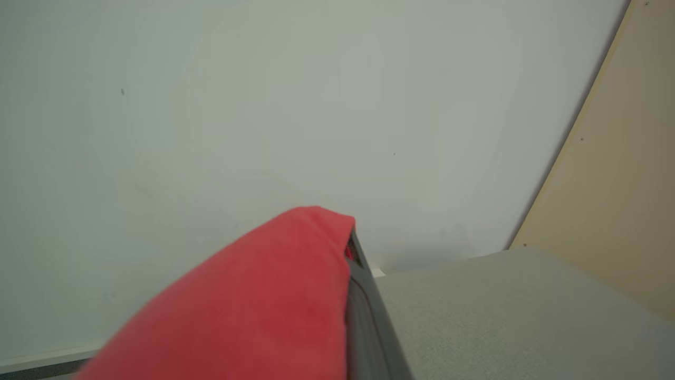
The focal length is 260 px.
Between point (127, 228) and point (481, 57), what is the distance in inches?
31.96

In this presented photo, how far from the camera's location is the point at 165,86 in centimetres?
39.1

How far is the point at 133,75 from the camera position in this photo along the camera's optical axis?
0.369 metres

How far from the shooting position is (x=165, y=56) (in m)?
0.374

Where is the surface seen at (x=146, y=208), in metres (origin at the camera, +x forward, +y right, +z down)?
(0.461, -0.345, -0.006)

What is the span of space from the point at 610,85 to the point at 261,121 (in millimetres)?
886

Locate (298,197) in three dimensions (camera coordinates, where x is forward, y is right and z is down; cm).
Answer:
(57.7, -8.6, -3.1)

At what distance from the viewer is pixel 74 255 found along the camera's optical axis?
1.455ft

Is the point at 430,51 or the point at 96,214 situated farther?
the point at 430,51

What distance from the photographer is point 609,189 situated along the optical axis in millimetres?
658

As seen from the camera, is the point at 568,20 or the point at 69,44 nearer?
the point at 69,44

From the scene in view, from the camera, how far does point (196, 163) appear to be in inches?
18.17

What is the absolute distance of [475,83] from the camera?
59.5cm

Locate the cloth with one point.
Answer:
(252, 311)

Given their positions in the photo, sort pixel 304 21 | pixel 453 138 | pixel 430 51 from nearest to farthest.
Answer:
pixel 304 21 → pixel 430 51 → pixel 453 138

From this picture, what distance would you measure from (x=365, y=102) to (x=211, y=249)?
0.453 m

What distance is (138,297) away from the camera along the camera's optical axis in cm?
53.3

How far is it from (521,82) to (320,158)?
0.546 m
